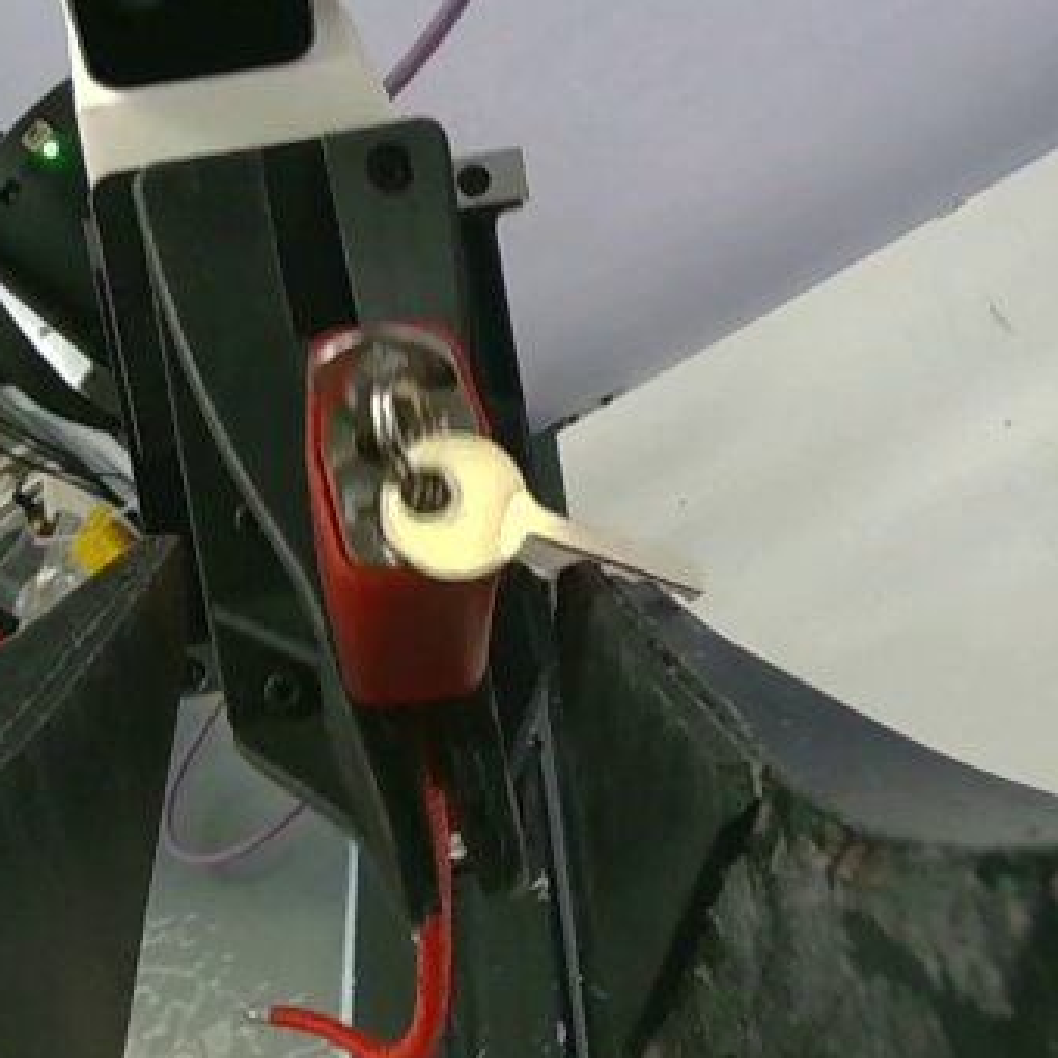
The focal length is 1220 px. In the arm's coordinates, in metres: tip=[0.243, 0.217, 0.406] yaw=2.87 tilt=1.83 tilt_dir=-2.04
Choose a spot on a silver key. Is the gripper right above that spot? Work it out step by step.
Silver key: pixel (493, 524)
Where the gripper would land: below the image
Gap right in the image: about 0.022 m
Gap up in the image: about -0.020 m, after correcting for the viewing angle (in raw pixels, the point is above the landing spot)
Image right, in the arm's axes = (cos(yaw), sin(yaw)) = (cos(2.87), sin(2.87)) = (-0.963, 0.268)
Image up, in the arm's axes = (-sin(yaw), cos(yaw)) = (-0.268, -0.963)
Move = gap right * image right + gap up * image up = 0.022 * (-0.963, 0.268) + (-0.020) * (-0.268, -0.963) = (-0.016, 0.025) m
New position = tip + move = (0.243, 0.217) + (-0.016, 0.025) = (0.227, 0.242) m
Distance to move = sqrt((-0.016)^2 + 0.025^2) = 0.030 m
Lined up (within 0.02 m)? 0.030 >= 0.02, so no
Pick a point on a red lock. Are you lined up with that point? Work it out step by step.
Red lock: pixel (387, 384)
Where the gripper would land: below the image
Gap right in the image: about 0.018 m
Gap up in the image: about -0.006 m, after correcting for the viewing angle (in raw pixels, the point is above the landing spot)
Image right, in the arm's axes = (cos(yaw), sin(yaw)) = (cos(2.87), sin(2.87)) = (-0.963, 0.268)
Image up, in the arm's axes = (-sin(yaw), cos(yaw)) = (-0.268, -0.963)
Move = gap right * image right + gap up * image up = 0.018 * (-0.963, 0.268) + (-0.006) * (-0.268, -0.963) = (-0.016, 0.011) m
New position = tip + move = (0.243, 0.217) + (-0.016, 0.011) = (0.227, 0.228) m
Distance to move = sqrt((-0.016)^2 + 0.011^2) = 0.019 m
Lined up (within 0.02 m)? 0.019 < 0.02, so yes
